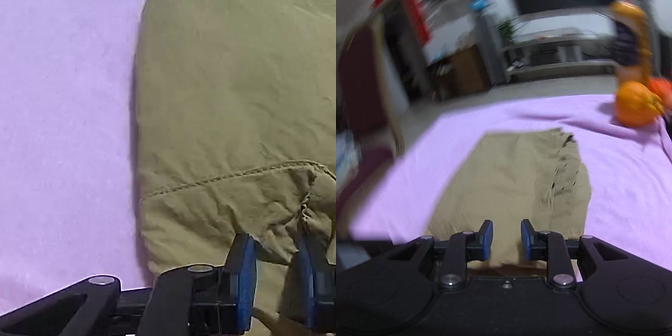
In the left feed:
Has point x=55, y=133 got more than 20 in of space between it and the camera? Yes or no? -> No.
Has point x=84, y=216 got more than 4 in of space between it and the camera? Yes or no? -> Yes.
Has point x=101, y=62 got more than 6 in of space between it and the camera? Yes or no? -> Yes.
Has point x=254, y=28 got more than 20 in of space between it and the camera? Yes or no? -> No.
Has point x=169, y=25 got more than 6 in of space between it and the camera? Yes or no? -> Yes.
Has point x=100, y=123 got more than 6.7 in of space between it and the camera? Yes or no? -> Yes.
